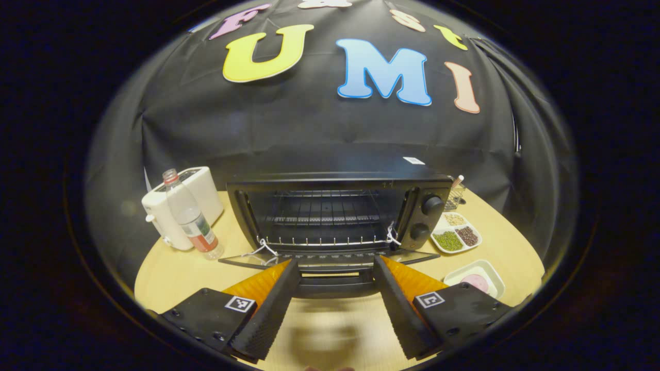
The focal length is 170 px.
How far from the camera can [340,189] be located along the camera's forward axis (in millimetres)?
206

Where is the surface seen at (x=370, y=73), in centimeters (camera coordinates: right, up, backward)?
(13.8, 43.9, -41.0)

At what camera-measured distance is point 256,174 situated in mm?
215

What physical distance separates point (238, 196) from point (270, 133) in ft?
1.147

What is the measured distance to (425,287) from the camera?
0.075m

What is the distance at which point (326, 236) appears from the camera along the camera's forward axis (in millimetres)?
345

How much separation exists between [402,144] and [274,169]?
0.464 metres

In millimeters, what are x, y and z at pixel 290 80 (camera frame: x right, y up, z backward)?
(-125, 392, -408)

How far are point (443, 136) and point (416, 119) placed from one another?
14.9 centimetres

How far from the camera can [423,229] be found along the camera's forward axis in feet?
0.815

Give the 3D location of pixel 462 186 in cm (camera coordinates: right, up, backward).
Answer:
(40.1, 0.8, -38.2)

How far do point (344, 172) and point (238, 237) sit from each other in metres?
0.331

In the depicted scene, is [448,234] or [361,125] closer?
[448,234]

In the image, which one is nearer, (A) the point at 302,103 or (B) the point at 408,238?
(B) the point at 408,238

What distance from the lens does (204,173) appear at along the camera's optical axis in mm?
360

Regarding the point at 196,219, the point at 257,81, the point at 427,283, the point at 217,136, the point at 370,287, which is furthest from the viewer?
the point at 217,136

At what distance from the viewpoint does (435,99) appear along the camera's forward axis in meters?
0.443

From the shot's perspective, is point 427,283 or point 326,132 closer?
point 427,283

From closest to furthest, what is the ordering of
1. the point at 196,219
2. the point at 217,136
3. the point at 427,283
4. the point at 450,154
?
the point at 427,283, the point at 196,219, the point at 217,136, the point at 450,154

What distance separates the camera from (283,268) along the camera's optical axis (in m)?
0.126

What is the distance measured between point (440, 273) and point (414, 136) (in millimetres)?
498

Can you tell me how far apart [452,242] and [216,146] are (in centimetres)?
79.6

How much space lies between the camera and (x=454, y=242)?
293mm
